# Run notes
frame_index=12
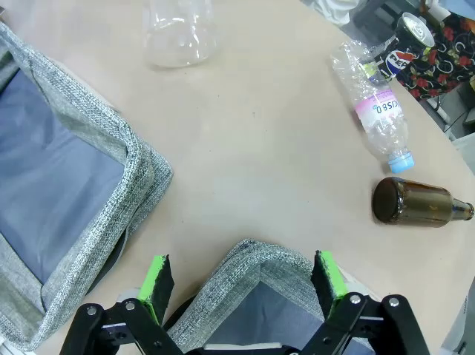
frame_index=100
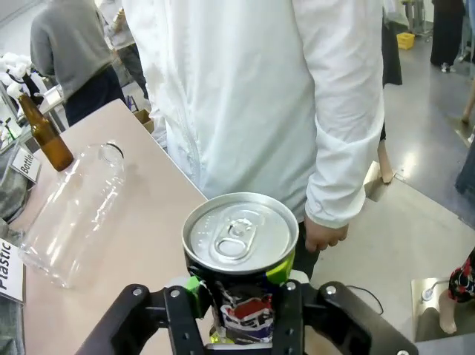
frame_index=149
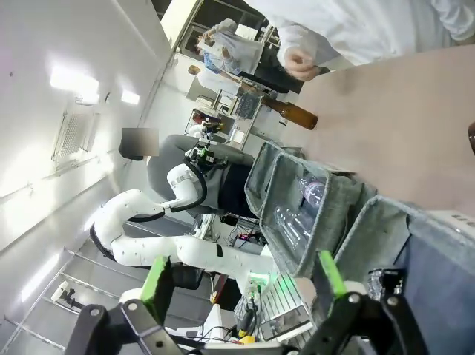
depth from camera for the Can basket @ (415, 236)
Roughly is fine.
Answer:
0.32 meters
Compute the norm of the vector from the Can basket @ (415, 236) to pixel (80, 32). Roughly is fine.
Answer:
2.94 meters
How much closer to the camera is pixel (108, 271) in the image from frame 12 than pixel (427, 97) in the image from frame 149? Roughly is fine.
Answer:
0.15 meters
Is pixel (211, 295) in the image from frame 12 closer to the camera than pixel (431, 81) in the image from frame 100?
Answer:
yes
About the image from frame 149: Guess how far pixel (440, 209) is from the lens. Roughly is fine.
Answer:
0.30 meters
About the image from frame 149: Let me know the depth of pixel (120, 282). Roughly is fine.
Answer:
3.89 meters
